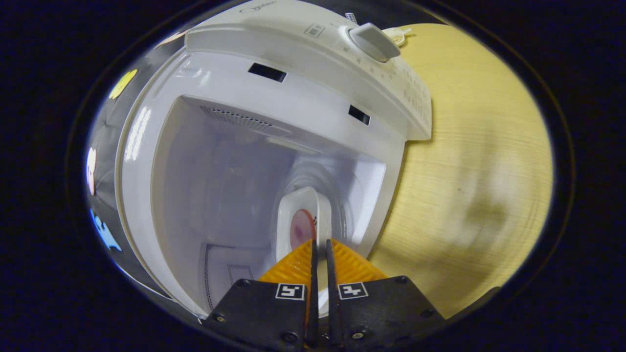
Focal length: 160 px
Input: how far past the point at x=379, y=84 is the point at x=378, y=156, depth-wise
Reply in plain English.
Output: 57 mm more distance.
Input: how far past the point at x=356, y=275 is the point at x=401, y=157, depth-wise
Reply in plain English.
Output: 76 mm more distance.
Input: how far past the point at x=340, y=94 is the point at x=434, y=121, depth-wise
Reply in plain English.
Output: 38 mm more distance.
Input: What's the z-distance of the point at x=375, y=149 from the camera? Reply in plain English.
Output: Depth: 135 mm.
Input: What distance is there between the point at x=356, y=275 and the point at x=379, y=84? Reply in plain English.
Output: My estimate is 144 mm.
